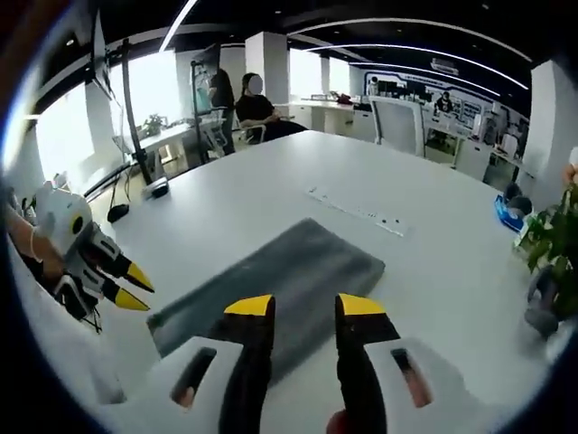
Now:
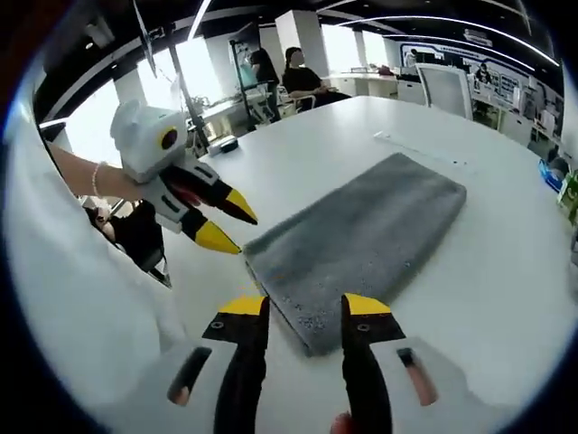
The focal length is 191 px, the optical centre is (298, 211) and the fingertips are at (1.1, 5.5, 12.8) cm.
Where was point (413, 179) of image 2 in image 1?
[319, 254]
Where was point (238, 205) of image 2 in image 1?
[136, 277]
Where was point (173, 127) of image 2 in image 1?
[79, 214]
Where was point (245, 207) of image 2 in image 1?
[141, 278]
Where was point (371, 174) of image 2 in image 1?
[268, 251]
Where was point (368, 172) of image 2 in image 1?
[267, 246]
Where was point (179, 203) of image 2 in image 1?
[96, 276]
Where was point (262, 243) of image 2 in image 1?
[160, 319]
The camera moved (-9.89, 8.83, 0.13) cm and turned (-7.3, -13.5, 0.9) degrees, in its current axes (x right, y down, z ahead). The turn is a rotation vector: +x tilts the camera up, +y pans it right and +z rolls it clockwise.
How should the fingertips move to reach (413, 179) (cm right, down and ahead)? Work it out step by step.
Same point in image 1: (319, 254)
Lens distortion: too large to triangulate
Depth by eye ≈ 28.3 cm
Right of the camera ≈ 19.6 cm
Down from the camera ≈ -5.5 cm
From the fingertips = (right, down, depth) − fingertips = (19.6, -5.5, 28.3) − (1.1, 5.5, 12.8) = (18.5, -11.0, 15.5) cm
Between the fingers? no
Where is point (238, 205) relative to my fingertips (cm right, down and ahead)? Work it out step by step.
Same point in image 1: (136, 277)
Lens distortion: too large to triangulate
Depth by eye ≈ 21.2 cm
Right of the camera ≈ -6.9 cm
Down from the camera ≈ -0.7 cm
From the fingertips = (right, down, depth) − fingertips = (-6.9, -0.7, 21.2) − (1.1, 5.5, 12.8) = (-8.0, -6.2, 8.4) cm
Between the fingers? no
